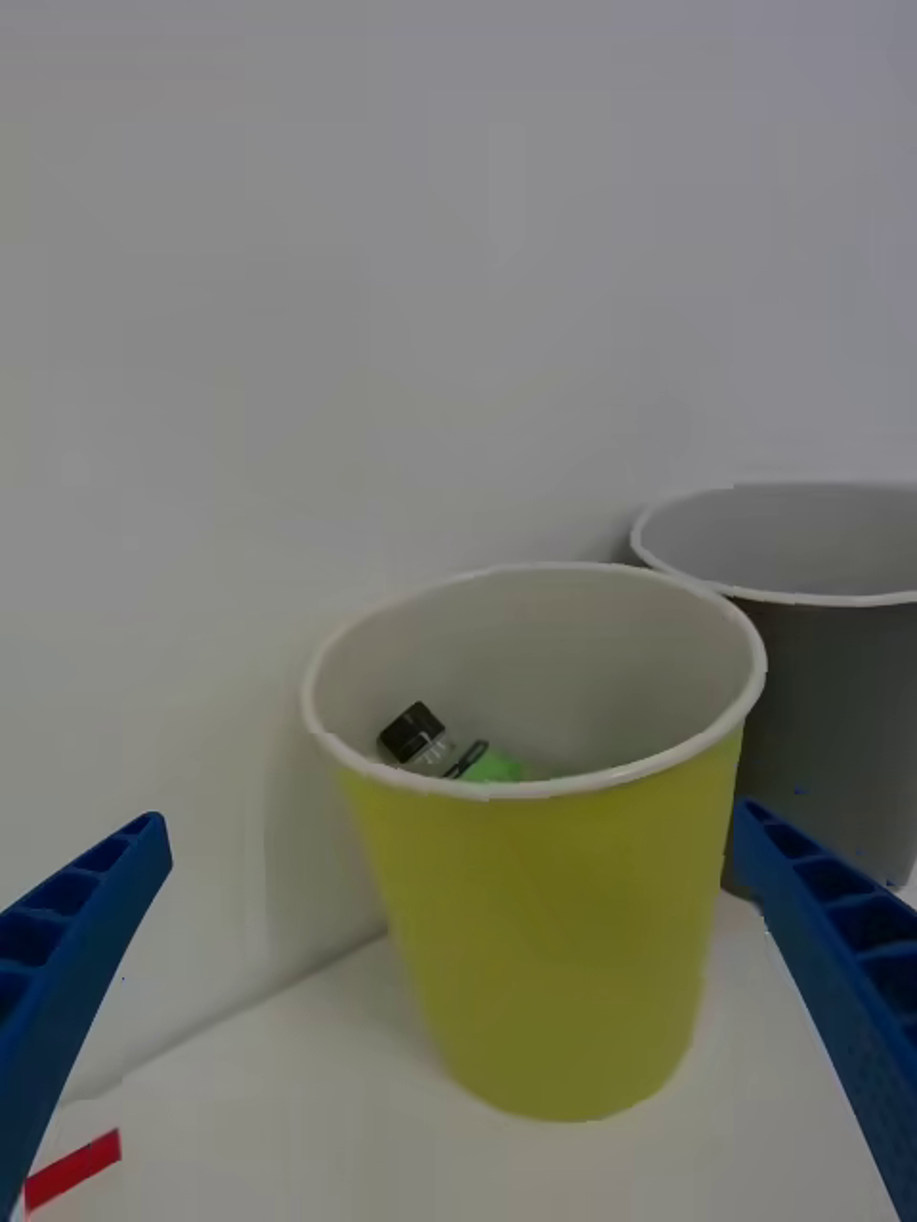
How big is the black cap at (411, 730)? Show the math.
True span ≈ 3.4 cm
Edges: (388, 751), (432, 714)
Span in the image = √((432 - 388)² + (751 - 714)²) = 57 px
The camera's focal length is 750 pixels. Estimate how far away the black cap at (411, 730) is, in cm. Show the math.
Depth = focal length × true span / span in the image = 750 × 3.4 / 57 = 44.7 cm
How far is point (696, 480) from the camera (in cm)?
51.3
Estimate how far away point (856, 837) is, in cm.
42.6
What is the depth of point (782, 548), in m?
0.53
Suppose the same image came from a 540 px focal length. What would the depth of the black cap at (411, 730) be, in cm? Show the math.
Depth = focal length × true span / span in the image = 540 × 3.4 / 57 = 32.2 cm
